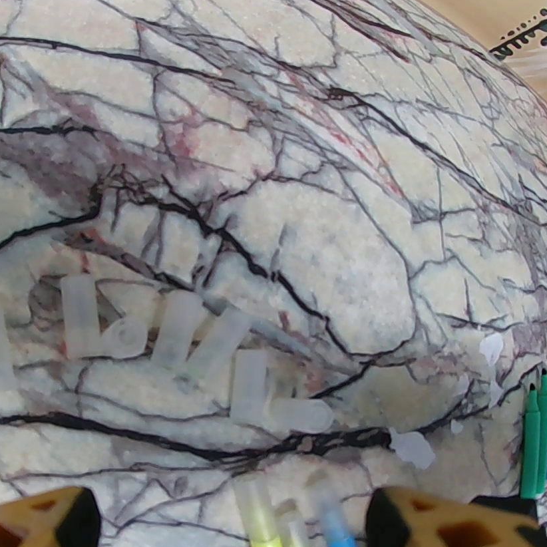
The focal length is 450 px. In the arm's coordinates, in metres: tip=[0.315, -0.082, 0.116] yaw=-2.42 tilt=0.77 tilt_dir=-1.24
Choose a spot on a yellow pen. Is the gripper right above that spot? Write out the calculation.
Yellow pen: at (251, 488)
Going straight down, the gripper lands at: (128, 443)
Error right in the picture ≈ 0.062 m
Error up in the picture ≈ -0.025 m
Picture right, in the arm's axes = (cos(yaw), sin(yaw)) = (cos(-2.42), sin(-2.42)) = (-0.751, -0.661)
Picture up, in the arm's axes = (-sin(yaw), cos(yaw)) = (0.661, -0.751)
Move = error right * picture right + error up * picture up = 0.062 * (-0.751, -0.661) + (-0.025) * (0.661, -0.751) = (-0.063, -0.022) m
Target = tip + move = (0.315, -0.082) + (-0.063, -0.022) = (0.252, -0.104) m
Length of the move = sqrt((-0.063)^2 + (-0.022)^2) = 0.067 m
Lined up (within 0.02 m)? 0.067 >= 0.02, so no
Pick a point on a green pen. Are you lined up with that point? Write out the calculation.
Green pen: at (544, 398)
Going straight down, the gripper lands at: (128, 443)
Error right in the picture ≈ 0.349 m
Error up in the picture ≈ -0.001 m
Picture right, in the arm's axes = (cos(yaw), sin(yaw)) = (cos(-2.42), sin(-2.42)) = (-0.751, -0.661)
Picture up, in the arm's axes = (-sin(yaw), cos(yaw)) = (0.661, -0.751)
Move = error right * picture right + error up * picture up = 0.349 * (-0.751, -0.661) + (-0.001) * (0.661, -0.751) = (-0.263, -0.230) m
Target = tip + move = (0.315, -0.082) + (-0.263, -0.230) = (0.052, -0.312) m
Length of the move = sqrt((-0.263)^2 + (-0.230)^2) = 0.349 m
Lined up (within 0.02 m)? 0.349 >= 0.02, so no
